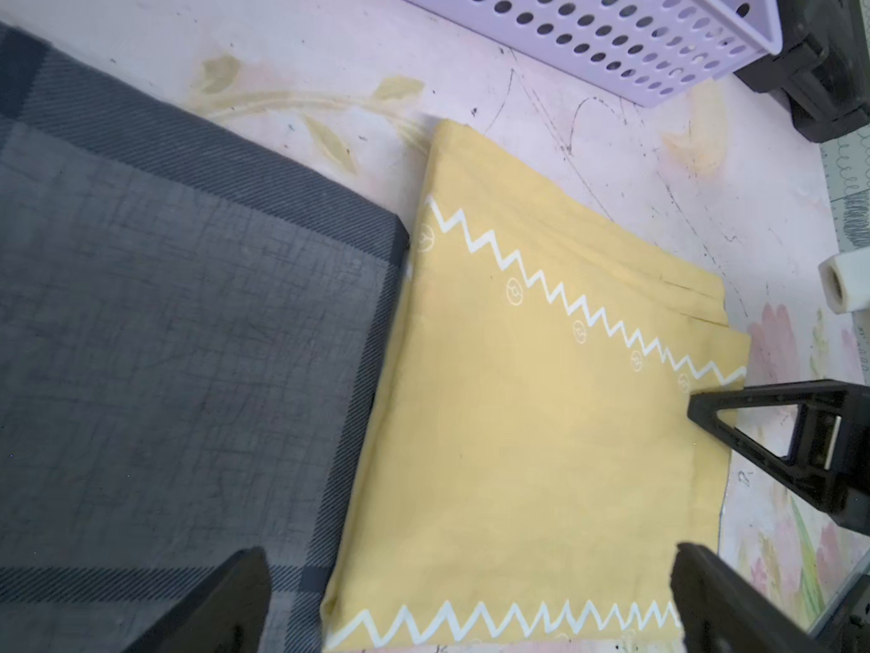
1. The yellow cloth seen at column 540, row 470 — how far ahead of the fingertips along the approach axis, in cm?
Estimated 8.7 centimetres.
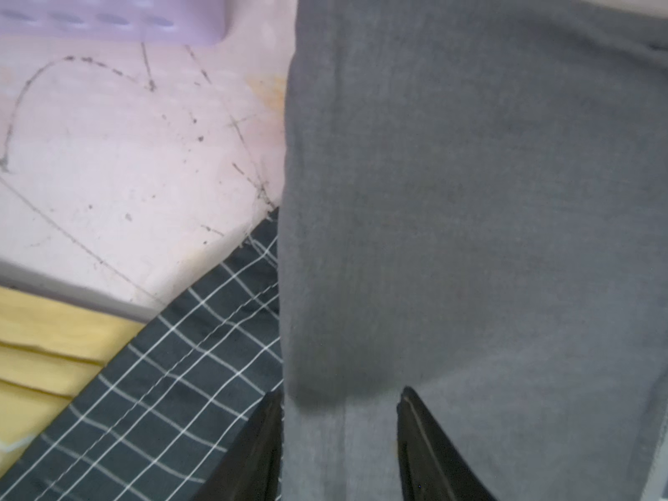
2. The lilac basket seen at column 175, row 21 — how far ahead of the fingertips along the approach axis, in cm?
Estimated 5.4 centimetres.
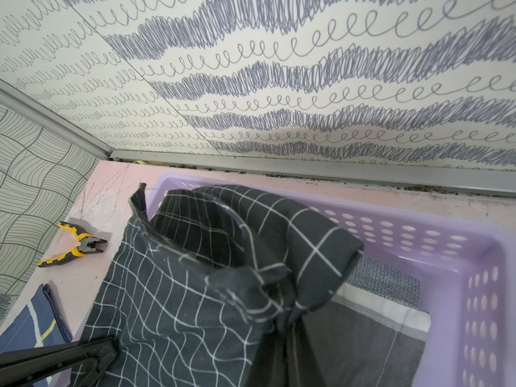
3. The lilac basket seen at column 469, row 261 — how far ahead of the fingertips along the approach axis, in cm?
Estimated 7.5 centimetres.
